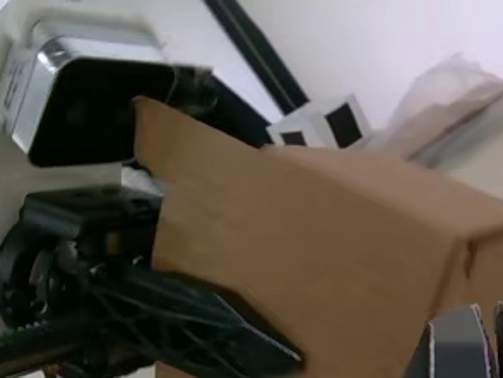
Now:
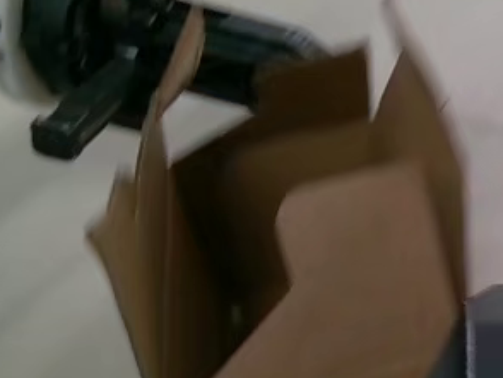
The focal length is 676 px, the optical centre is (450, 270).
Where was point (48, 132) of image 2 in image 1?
moved
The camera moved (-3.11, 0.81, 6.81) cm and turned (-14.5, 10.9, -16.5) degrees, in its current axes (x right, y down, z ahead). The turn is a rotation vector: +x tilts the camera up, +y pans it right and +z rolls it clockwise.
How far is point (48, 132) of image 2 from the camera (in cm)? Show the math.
Match in image 1: it moved, so can't triangulate
Depth: about 19.7 cm
